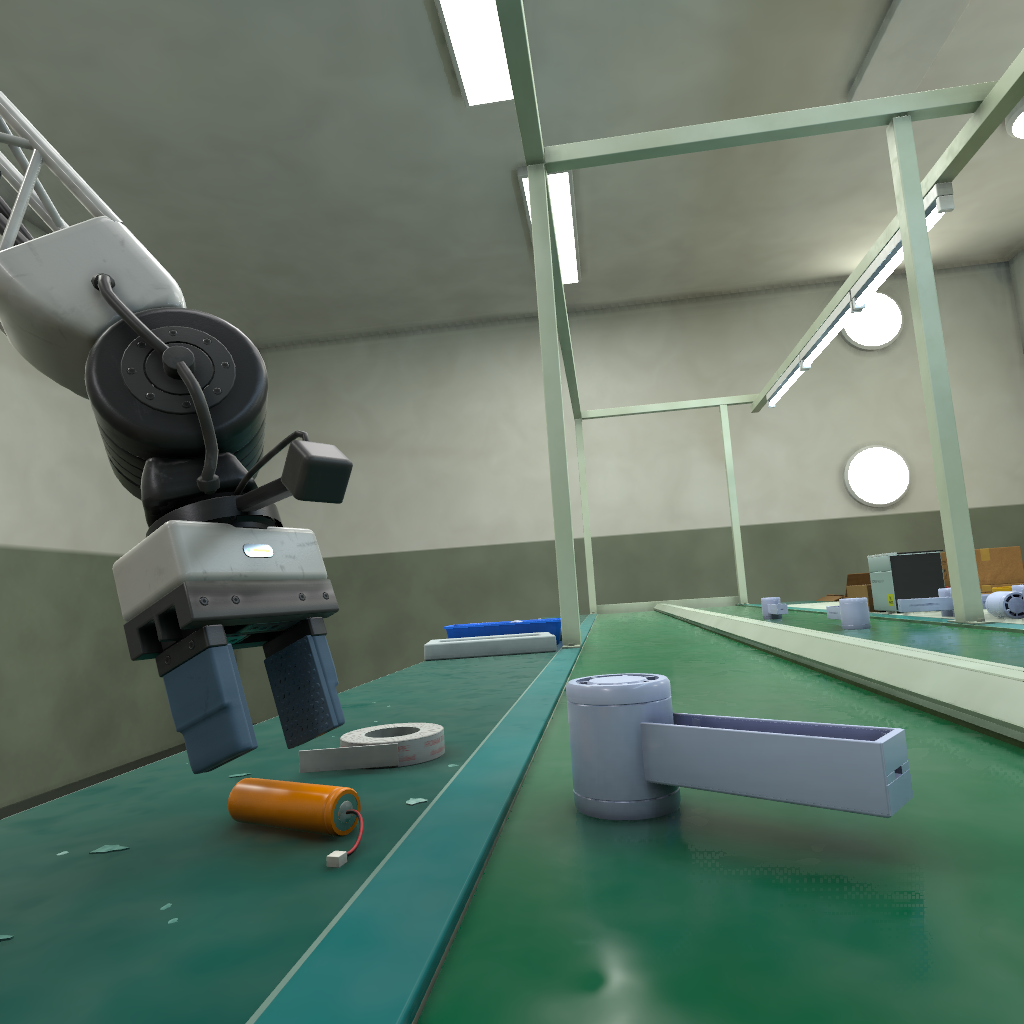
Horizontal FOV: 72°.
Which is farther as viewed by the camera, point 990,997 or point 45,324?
point 45,324

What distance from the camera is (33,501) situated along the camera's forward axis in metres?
3.437

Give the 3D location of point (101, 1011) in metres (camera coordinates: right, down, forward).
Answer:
(-0.112, 0.137, 0.193)

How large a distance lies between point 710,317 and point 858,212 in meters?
1.186

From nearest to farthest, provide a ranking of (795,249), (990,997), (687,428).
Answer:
(990,997) < (795,249) < (687,428)

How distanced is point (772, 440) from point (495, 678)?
435.2 cm

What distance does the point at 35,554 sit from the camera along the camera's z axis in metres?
3.423

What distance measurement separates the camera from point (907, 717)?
523 millimetres

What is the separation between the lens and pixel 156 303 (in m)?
0.394

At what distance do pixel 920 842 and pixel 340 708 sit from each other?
0.275 metres

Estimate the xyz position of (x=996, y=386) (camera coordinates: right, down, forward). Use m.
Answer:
(3.224, -0.835, 4.689)

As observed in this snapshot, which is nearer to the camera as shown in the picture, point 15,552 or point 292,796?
point 292,796

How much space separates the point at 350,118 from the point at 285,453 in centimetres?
283.5

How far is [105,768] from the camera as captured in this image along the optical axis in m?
3.770

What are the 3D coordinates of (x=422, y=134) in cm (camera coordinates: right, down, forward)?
(-39.3, -165.6, 309.1)

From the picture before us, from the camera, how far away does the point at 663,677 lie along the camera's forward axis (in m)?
0.357

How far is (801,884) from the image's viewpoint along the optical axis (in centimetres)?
24.8

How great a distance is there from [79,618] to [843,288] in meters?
3.822

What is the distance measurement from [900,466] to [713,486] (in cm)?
119.9

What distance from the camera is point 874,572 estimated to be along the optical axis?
191.4cm

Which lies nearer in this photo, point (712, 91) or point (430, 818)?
point (430, 818)

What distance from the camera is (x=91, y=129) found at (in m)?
2.923

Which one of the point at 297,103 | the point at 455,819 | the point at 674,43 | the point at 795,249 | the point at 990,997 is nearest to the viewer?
the point at 990,997
